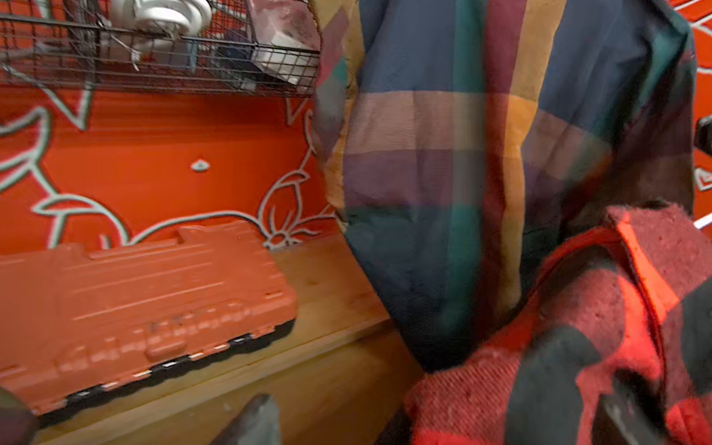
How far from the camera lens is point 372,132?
0.376 meters

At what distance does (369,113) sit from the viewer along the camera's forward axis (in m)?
0.368

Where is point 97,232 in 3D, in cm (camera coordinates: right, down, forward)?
(-30.0, 0.7, 56.3)

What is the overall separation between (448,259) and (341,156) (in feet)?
0.464

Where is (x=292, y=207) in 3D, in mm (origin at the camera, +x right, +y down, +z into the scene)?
(-97, -27, 701)

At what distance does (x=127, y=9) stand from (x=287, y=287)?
0.306m

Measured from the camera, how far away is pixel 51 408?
40.8 cm

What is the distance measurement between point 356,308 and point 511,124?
0.346m

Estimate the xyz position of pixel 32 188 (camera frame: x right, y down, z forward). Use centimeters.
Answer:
(-33.3, -3.7, 50.8)

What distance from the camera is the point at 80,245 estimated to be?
54.3 centimetres

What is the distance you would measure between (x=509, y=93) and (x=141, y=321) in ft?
1.337

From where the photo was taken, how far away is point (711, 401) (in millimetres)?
142

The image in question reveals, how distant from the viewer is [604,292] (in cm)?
15.0

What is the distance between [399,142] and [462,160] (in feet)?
0.210

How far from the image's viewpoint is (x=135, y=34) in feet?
1.063

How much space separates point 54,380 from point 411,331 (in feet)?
0.993

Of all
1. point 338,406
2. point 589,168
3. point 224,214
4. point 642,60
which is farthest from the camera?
point 224,214

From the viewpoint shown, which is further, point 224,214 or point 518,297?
point 224,214

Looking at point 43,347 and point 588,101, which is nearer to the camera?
point 588,101

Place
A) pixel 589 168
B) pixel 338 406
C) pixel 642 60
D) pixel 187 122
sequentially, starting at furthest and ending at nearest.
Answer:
pixel 187 122, pixel 338 406, pixel 589 168, pixel 642 60

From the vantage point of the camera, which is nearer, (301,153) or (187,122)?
(187,122)

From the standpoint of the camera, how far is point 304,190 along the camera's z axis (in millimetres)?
700

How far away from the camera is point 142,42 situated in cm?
35.3
